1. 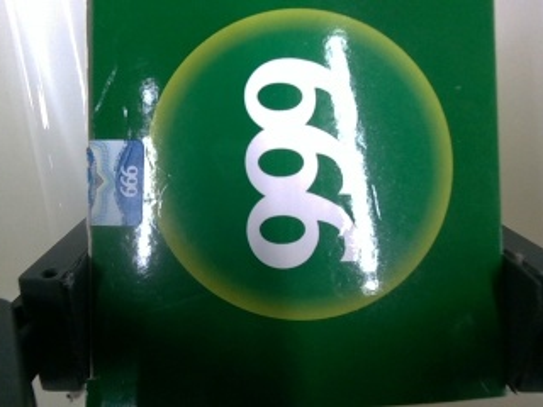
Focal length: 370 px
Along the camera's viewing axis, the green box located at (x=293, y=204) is 5.9 cm out.
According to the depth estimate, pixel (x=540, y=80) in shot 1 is 20.0 cm from the camera.
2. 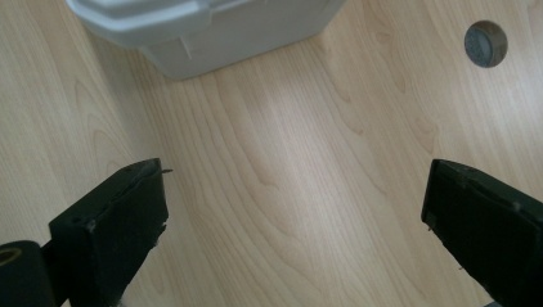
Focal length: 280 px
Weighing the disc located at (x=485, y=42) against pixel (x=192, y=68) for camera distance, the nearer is pixel (x=192, y=68).
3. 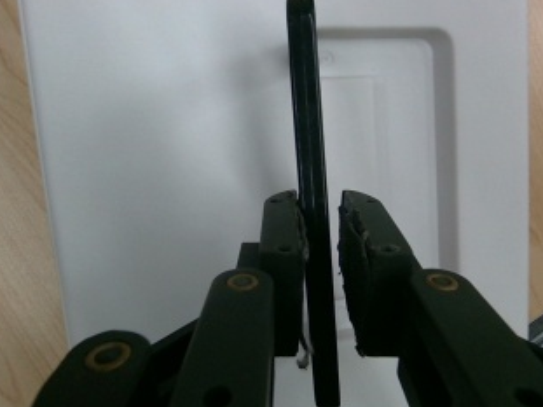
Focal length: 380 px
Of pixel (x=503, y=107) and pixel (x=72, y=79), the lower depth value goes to pixel (x=72, y=79).
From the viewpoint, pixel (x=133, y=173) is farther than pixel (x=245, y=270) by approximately 4.9 cm.
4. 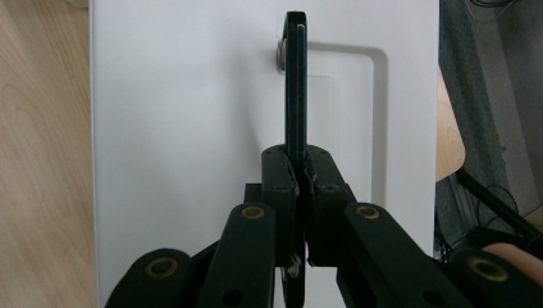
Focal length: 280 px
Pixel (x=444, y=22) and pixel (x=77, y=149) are 142.0 cm apart.
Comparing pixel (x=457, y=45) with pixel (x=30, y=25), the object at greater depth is pixel (x=457, y=45).
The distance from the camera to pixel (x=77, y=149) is 25.6 cm.
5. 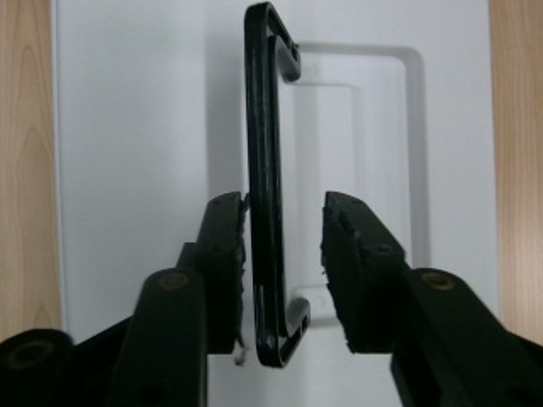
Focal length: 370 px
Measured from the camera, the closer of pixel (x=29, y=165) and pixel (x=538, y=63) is pixel (x=29, y=165).
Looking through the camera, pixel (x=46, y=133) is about 25.4 cm away.
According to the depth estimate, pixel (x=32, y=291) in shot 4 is 24.7 cm from the camera.
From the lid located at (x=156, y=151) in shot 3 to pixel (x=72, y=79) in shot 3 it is 3.2 cm.
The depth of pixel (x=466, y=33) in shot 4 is 122.4 cm.
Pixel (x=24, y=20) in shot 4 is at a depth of 24.4 cm.
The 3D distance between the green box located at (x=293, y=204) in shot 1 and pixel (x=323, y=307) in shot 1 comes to 1.8 cm.
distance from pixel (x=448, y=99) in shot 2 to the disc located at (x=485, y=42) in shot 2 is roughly 7.7 cm
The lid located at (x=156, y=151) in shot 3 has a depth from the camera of 12.7 cm.
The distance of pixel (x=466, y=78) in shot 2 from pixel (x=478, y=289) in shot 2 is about 21.7 cm.
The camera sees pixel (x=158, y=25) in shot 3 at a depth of 11.9 cm.
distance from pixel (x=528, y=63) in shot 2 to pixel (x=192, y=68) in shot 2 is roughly 34.2 cm
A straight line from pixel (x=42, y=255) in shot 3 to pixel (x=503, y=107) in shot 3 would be 18.5 cm long.
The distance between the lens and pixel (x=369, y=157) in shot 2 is 27.2 cm.
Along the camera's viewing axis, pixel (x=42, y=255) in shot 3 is 14.8 cm out.
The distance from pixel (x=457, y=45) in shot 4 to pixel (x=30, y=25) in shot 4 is 145.8 cm.
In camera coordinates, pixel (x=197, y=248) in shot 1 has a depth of 5.8 cm.
